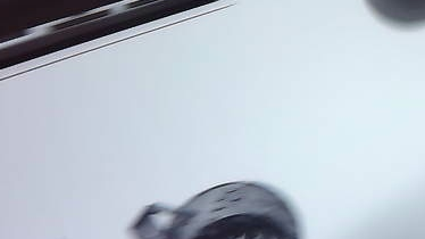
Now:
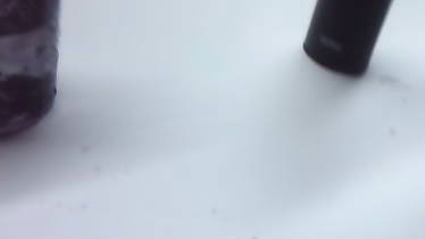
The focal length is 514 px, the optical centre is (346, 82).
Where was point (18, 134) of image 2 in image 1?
out of view
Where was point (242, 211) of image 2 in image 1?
out of view
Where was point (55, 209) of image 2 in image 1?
out of view
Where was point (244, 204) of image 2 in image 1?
out of view
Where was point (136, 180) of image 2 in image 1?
out of view
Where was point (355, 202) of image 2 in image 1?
out of view
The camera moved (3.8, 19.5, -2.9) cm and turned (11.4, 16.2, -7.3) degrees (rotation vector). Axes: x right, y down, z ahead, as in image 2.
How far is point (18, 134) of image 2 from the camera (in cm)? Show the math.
Same point in image 1: out of view, so can't triangulate
Depth by eye ≈ 29.5 cm
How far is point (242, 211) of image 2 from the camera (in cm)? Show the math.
Same point in image 1: out of view, so can't triangulate
Depth by eye ≈ 30.0 cm
